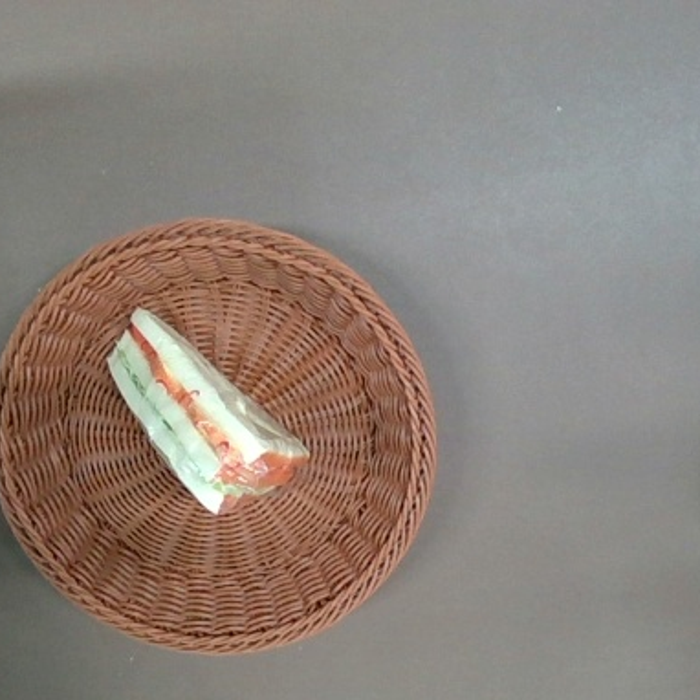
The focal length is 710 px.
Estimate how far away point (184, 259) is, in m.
0.452
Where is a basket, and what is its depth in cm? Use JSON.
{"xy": [259, 576], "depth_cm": 52.7}
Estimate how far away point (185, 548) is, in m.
0.524
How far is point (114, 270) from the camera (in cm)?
44.4
